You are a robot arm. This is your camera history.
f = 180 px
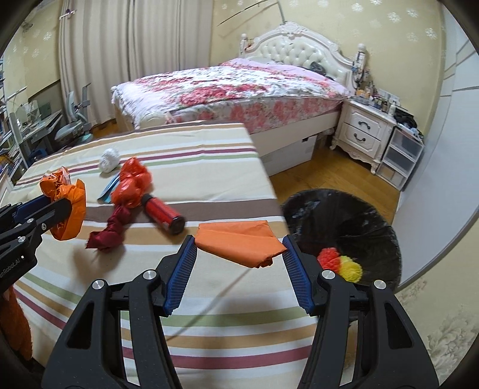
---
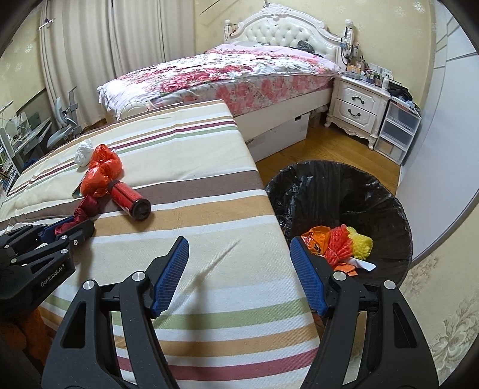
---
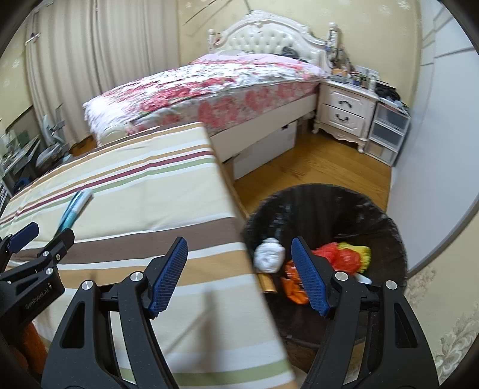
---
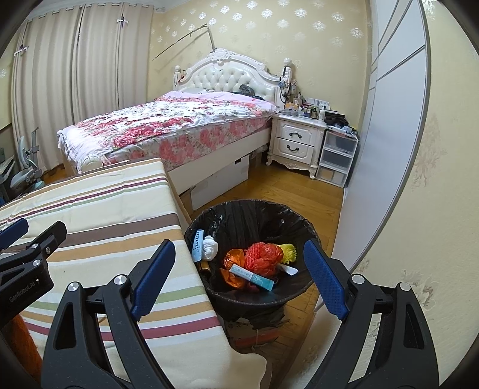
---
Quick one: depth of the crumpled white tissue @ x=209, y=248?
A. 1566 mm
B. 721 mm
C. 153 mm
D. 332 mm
D
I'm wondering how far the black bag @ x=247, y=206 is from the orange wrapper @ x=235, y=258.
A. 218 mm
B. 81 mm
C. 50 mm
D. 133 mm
D
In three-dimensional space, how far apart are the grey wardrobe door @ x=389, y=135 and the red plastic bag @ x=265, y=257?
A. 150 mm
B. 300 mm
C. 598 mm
C
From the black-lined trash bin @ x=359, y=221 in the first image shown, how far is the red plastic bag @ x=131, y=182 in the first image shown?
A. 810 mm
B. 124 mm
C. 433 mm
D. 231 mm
C
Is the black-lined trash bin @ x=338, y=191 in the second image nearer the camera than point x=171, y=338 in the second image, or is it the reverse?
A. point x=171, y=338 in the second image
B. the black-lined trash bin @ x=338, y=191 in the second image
A
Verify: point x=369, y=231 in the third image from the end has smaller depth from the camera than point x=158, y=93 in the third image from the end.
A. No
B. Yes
B
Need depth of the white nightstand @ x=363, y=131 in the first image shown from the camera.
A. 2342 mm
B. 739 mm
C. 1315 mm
C
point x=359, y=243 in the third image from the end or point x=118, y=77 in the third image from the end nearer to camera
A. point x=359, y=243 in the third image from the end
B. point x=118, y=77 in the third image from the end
A
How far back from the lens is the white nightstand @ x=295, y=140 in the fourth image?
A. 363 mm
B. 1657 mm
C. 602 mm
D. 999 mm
B
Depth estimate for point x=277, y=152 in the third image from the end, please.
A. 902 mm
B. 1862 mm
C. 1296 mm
C
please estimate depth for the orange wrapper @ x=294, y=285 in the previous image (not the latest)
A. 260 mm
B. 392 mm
A
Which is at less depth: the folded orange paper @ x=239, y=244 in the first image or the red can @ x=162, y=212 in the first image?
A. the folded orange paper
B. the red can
A
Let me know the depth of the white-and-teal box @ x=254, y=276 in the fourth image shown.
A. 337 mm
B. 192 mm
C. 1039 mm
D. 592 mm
A
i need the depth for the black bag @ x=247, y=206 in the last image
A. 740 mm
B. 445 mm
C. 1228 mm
B
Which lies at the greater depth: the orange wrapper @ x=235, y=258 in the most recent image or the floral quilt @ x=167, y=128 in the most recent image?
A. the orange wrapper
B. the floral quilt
B
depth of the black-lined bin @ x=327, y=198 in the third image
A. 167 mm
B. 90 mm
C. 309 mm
C
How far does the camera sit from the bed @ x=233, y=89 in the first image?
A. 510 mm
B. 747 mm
B
